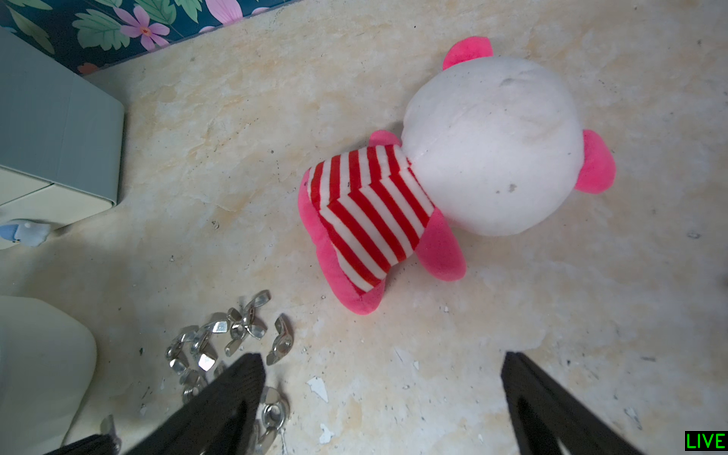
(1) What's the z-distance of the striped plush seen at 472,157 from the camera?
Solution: From the lens, the striped plush seen at 472,157 is about 5.5 in away.
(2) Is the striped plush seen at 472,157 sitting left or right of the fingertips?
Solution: The striped plush seen at 472,157 is positioned to the gripper's right.
